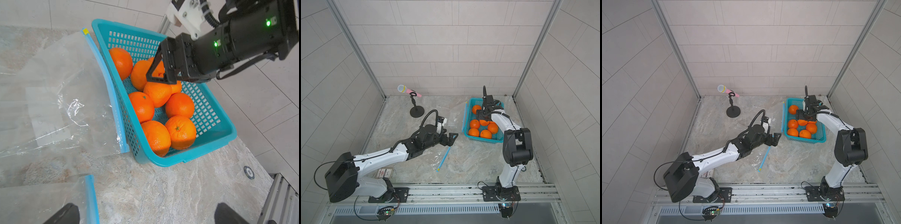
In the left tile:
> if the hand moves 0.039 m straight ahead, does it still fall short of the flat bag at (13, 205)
Yes
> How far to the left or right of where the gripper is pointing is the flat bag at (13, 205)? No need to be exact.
Left: 0.19 m
